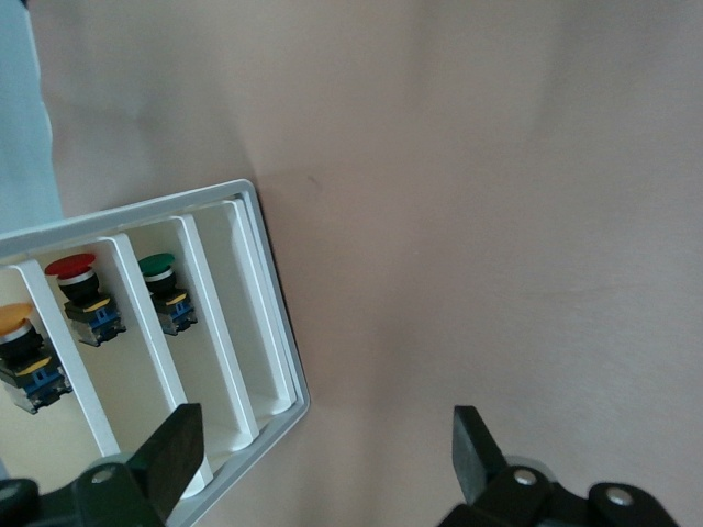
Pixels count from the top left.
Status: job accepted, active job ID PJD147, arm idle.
<question>Estimate how far from the lens the point at <302, 435> is. (Unit: centimetres)</question>
<answer>It's about 55.4 cm away.</answer>
<question>Between the point at <269, 287> and the point at <98, 477>, which is at greater depth?</question>
<answer>The point at <269, 287> is deeper.</answer>
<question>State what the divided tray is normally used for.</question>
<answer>Sorting and holding small parts</answer>
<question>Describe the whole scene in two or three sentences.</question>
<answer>A light grey tray with several slanted compartments sits on a plain beige surface, holding three push-button switches with orange, red and green caps. Black gripper fingers reach in from the bottom edge, and a light blue item is partly visible in the upper left corner.</answer>
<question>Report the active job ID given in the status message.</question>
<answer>The active job ID is PJD147.</answer>
<question>What's the camera's distance to the point at <551, 365>, in centimetres?</question>
<answer>Maybe 34.7 cm.</answer>
